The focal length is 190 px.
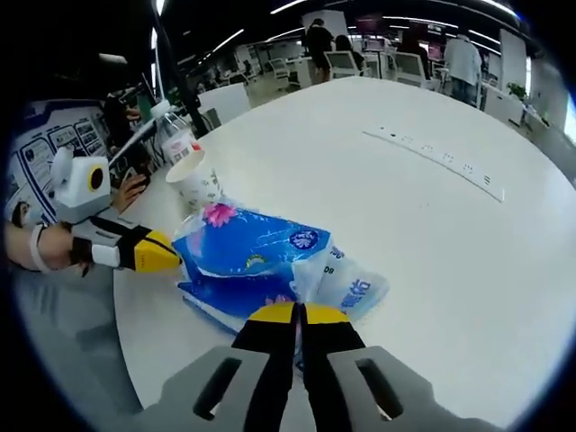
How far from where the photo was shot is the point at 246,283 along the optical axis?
0.436 feet

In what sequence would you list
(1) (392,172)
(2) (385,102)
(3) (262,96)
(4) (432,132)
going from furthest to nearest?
(3) (262,96), (2) (385,102), (4) (432,132), (1) (392,172)

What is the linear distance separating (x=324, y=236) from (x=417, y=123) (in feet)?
1.254

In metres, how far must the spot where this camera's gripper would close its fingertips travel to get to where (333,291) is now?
0.031

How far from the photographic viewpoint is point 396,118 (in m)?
0.353

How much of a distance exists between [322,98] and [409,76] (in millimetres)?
2109

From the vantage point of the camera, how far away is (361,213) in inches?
8.17

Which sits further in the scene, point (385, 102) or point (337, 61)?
point (337, 61)

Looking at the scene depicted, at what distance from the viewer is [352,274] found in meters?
0.154

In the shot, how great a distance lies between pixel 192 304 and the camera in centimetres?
17.5

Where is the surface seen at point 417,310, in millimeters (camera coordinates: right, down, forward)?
(105, 80, 128)

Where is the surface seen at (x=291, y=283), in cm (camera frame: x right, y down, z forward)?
(-0.4, 4.4, 12.3)

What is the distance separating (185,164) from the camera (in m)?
0.241

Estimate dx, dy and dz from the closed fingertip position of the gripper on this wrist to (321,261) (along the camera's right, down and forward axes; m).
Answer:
(0.007, -0.024, 0.011)

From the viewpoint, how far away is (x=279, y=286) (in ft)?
0.410

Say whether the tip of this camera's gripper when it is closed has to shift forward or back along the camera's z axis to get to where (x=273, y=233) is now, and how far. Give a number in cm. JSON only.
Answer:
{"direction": "forward", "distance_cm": 2.4}

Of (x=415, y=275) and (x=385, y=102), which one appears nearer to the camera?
(x=415, y=275)

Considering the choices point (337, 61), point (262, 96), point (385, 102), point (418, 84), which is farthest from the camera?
point (262, 96)

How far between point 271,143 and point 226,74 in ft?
18.608

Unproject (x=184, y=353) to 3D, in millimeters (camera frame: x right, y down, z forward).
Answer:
(-121, 144, 138)

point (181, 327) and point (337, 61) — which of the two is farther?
point (337, 61)

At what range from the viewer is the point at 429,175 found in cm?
22.2

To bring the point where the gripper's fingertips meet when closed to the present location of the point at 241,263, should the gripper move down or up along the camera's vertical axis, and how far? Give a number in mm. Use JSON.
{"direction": "up", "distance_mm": 21}

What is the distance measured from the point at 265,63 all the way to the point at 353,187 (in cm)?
582.0

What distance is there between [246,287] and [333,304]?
0.071m

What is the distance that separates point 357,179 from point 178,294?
277 mm

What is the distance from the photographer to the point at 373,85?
57.9 centimetres
